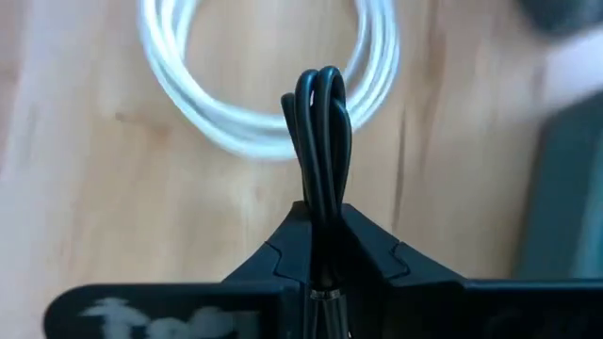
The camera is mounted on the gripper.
For this image, determine the depth of point (75,101).
17.2 centimeters
distance camera point (99,195)
16.9 centimeters
Work out whether point (108,102) or point (550,285) is the more distant one.
point (108,102)
Give me the range from the camera to point (495,250).
17.8 centimeters
What depth would a depth sensor at the camera report for point (465,104)?
18.3 centimeters
how far apart point (550,285) and point (465,104)
17.2 centimeters
Give an estimate of the distance between point (99,195) and point (75,101).
5.5 centimeters
